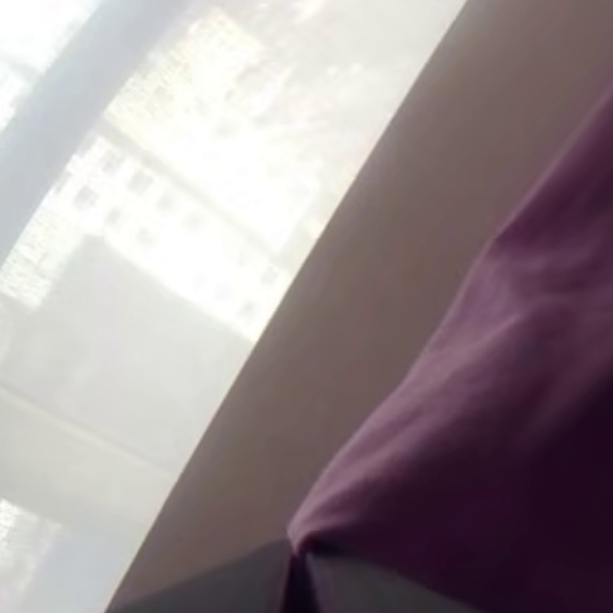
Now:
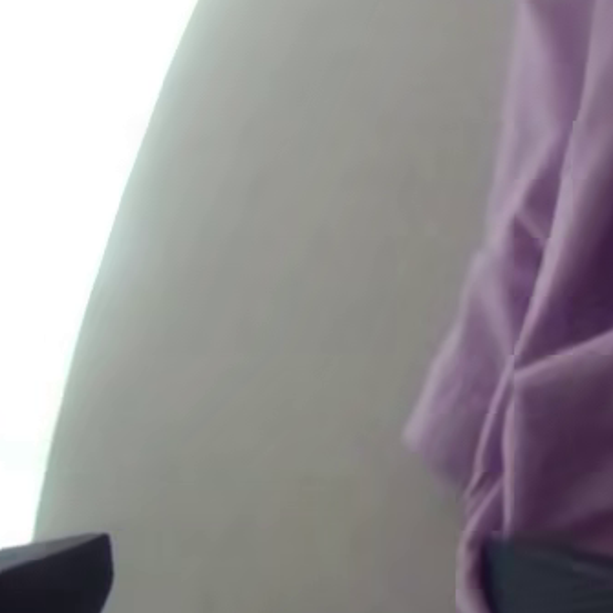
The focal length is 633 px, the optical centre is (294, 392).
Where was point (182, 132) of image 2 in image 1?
[364, 288]
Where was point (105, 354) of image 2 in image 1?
[221, 516]
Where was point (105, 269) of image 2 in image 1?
[238, 412]
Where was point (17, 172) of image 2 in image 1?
[153, 243]
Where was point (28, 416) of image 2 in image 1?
[105, 505]
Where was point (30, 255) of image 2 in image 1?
[147, 337]
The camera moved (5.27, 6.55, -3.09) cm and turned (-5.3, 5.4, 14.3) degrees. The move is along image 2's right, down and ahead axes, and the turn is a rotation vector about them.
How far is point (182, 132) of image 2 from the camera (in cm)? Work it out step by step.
Match in image 1: (364, 288)
Lens distortion: too large to triangulate
Depth by eye ≈ 33.5 cm
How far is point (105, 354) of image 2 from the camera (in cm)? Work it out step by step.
Match in image 1: (221, 516)
Lens distortion: too large to triangulate
Depth by eye ≈ 34.0 cm
